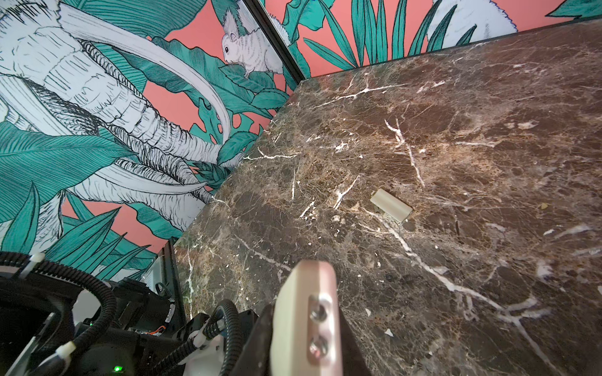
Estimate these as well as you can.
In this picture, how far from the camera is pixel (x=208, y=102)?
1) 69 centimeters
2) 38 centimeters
1
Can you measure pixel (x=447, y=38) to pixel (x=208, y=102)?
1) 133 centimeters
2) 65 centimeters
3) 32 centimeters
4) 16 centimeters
2
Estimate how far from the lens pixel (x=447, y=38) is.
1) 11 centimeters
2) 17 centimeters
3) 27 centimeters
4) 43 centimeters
4
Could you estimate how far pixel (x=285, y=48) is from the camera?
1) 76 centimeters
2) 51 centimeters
1
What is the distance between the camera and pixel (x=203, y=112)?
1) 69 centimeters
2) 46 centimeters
1
